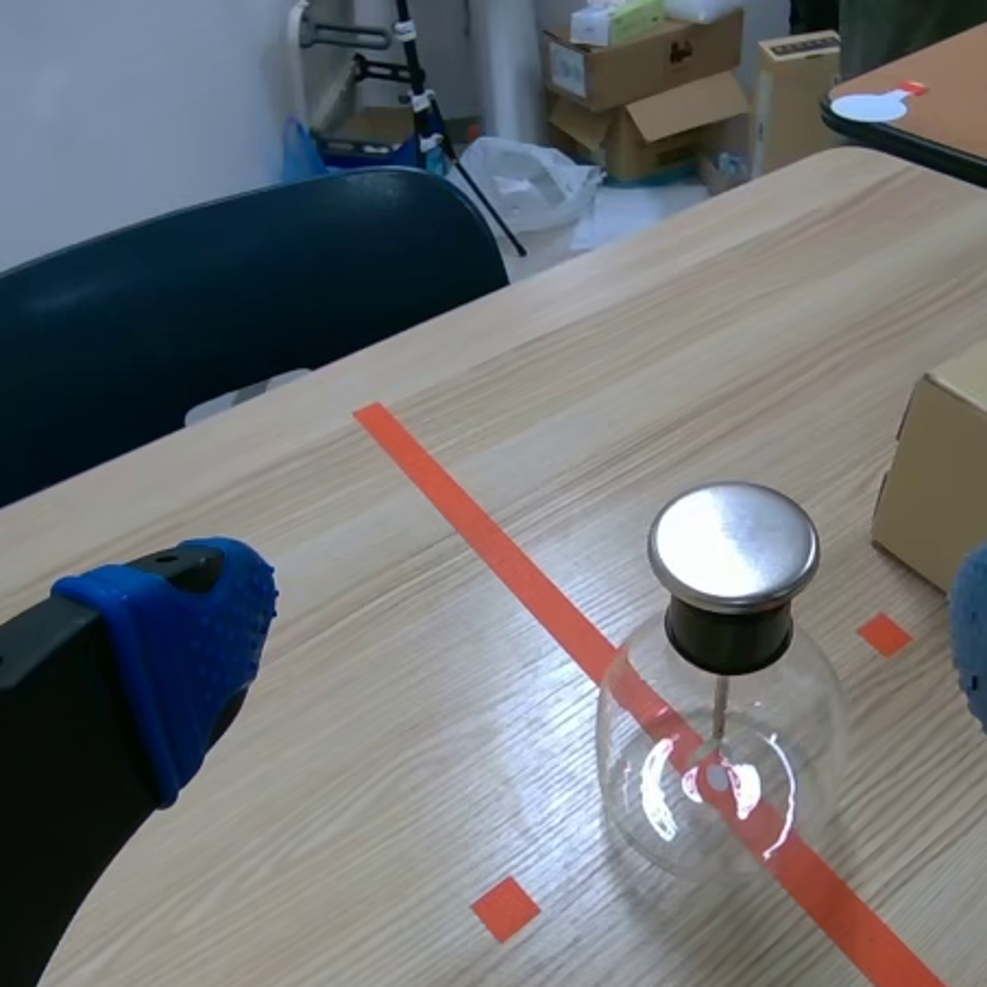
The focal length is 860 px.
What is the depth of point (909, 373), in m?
0.54
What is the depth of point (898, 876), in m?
0.33
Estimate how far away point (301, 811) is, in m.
0.37
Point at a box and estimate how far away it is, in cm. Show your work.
Pixel: (680, 53)
Opposite edges: (545, 75), (739, 51)
Size in the image = √((739 − 545)² + (75 − 51)²) = 195 px
Physical size ≈ 49.0 cm
Depth = focal length × physical size ÷ size in the image = 860 × 49.0 ÷ 195 = 216.1 cm
